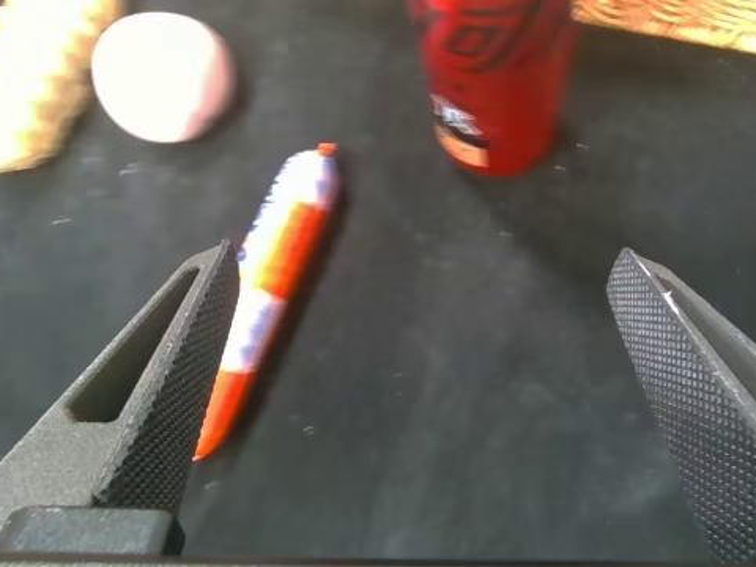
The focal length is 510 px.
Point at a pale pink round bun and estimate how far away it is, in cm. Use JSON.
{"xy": [163, 68], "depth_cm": 26.8}
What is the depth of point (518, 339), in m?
0.241
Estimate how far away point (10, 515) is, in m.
0.064
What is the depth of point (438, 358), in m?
0.247
